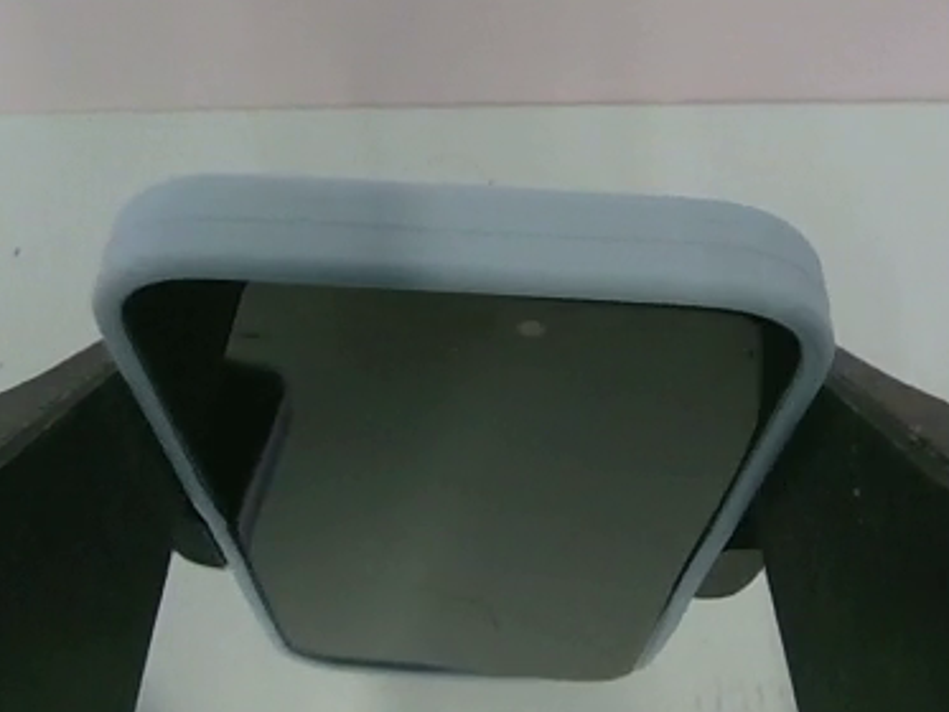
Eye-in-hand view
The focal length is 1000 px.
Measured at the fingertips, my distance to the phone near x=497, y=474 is 26mm.
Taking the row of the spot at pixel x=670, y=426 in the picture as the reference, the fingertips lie above it.
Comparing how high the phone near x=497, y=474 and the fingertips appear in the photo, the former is lower.
